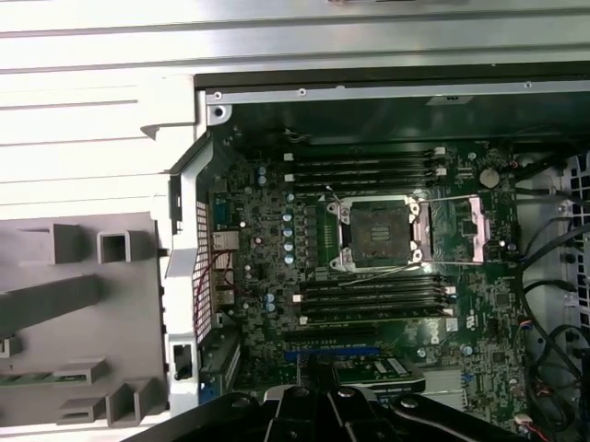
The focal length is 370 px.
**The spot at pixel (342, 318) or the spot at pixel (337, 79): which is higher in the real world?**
the spot at pixel (337, 79)

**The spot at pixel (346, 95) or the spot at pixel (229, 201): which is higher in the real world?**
the spot at pixel (346, 95)

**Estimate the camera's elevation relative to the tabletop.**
14.9 inches

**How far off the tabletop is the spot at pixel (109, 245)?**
1.2 inches

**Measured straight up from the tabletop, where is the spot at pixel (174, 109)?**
6.6 inches

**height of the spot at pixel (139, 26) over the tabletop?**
0.0 inches

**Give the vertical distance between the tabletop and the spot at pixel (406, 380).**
3.2 inches

